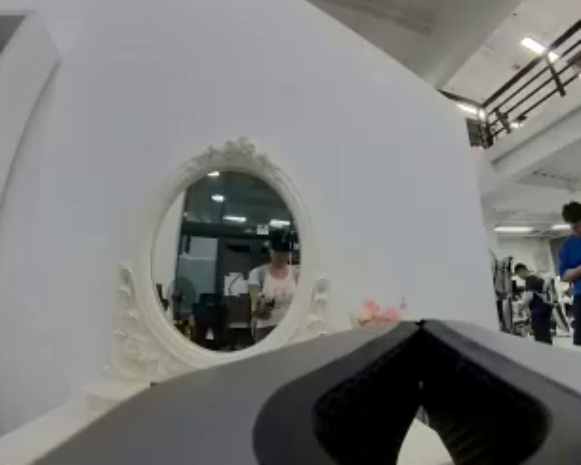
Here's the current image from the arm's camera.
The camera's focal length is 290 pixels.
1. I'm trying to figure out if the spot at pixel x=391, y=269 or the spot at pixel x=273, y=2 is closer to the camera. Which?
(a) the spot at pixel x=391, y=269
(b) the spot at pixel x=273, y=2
a
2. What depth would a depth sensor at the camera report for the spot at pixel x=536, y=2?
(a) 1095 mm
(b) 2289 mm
b
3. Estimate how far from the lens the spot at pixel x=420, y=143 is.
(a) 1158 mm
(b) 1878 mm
a
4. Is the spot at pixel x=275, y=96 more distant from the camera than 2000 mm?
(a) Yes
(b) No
b
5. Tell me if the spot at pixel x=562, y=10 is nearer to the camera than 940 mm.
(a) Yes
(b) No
b
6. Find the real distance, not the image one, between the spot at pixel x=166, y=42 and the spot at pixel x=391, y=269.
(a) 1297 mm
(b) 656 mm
a
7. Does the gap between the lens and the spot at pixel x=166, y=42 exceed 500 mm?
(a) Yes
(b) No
a
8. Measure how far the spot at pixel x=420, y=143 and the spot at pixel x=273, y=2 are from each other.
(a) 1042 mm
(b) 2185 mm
a
